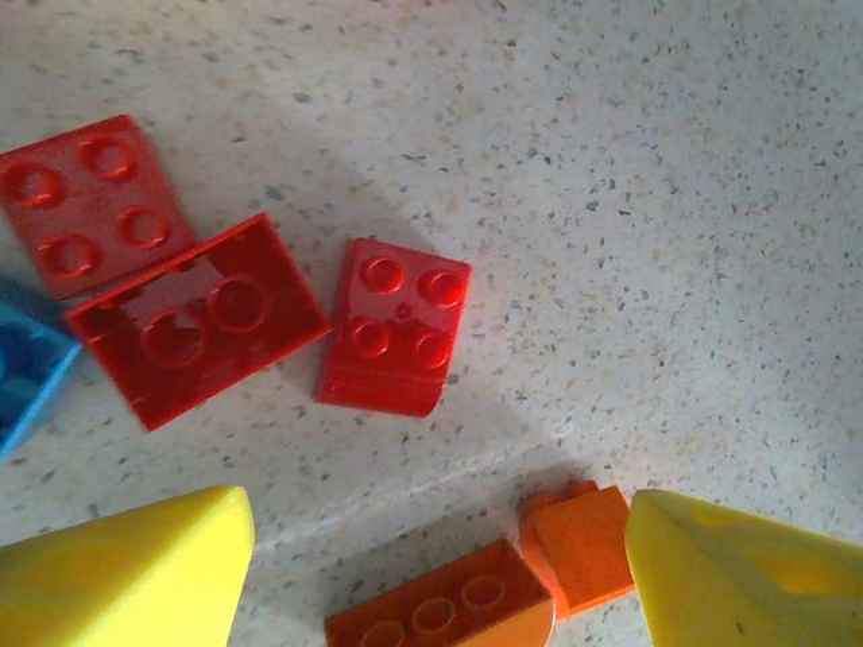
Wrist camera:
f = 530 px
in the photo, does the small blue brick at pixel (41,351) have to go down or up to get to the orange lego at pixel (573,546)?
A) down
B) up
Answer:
A
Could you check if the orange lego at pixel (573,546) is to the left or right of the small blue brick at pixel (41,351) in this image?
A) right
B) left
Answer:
A
